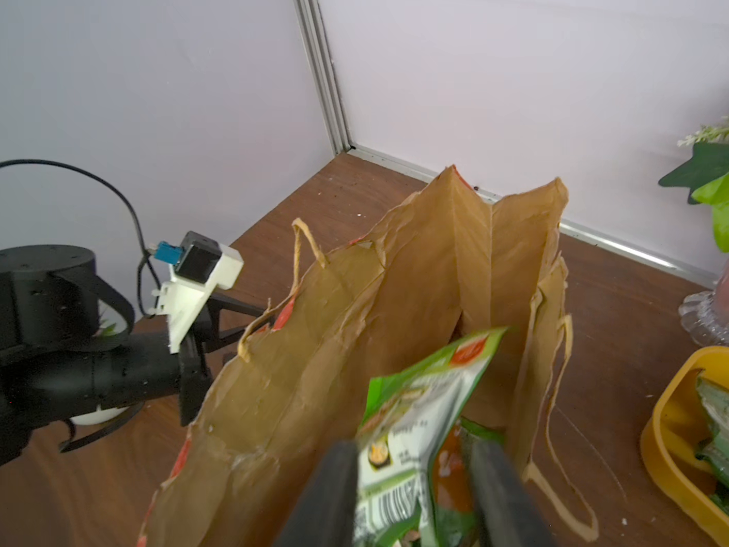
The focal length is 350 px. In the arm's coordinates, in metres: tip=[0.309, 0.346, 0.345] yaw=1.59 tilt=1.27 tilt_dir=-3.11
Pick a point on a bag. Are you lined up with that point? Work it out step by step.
Bag: pixel (316, 369)
Where the gripper would land if it went straight down: below the picture
Error right in the picture ≈ -0.072 m
Error up in the picture ≈ 0.096 m
Picture right, in the arm's axes = (cos(yaw), sin(yaw)) = (cos(1.59), sin(1.59)) = (-0.019, 1.000)
Picture up, in the arm's axes = (-sin(yaw), cos(yaw)) = (-1.000, -0.019)
Move = error right · picture right + error up · picture up = -0.072 · (-0.019, 1.000) + 0.096 · (-1.000, -0.019) = (-0.095, -0.074) m
Target = tip + move = (0.309, 0.346) + (-0.095, -0.074) = (0.214, 0.272) m
Distance to move = √((-0.095)² + (-0.074)²) = 0.120 m
Lined up (within 0.02 m)? 0.120 ≥ 0.02, so no
